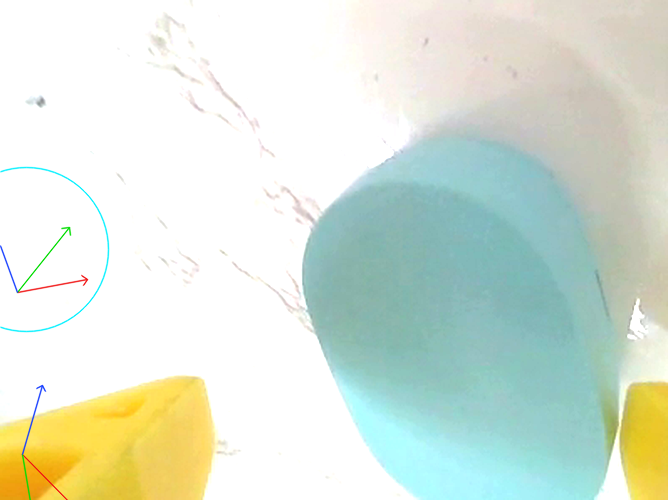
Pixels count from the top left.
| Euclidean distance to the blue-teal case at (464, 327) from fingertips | 2.1 cm |
